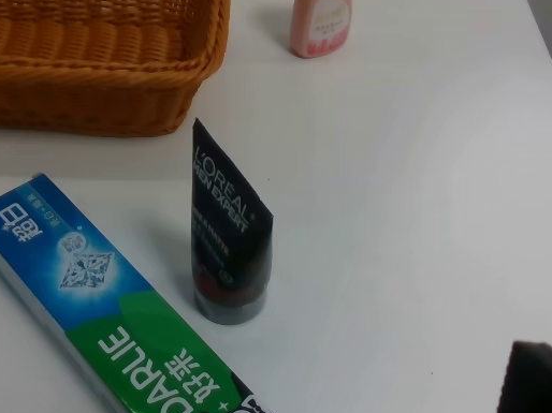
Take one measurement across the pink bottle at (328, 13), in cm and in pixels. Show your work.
Actual span: about 4.9 cm
Edges: (293, 12), (350, 15)
Span in the image = sqrt((350 - 293)^2 + (15 - 12)^2) = 57 px
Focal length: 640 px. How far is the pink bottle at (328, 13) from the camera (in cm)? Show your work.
Depth = focal length * actual span / span in the image = 640 * 4.9 / 57 = 55.0 cm
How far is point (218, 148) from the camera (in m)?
0.336
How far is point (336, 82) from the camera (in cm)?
55.4
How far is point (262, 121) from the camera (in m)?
0.525
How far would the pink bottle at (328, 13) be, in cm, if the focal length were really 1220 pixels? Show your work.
Depth = focal length * actual span / span in the image = 1220 * 4.9 / 57 = 104.9 cm
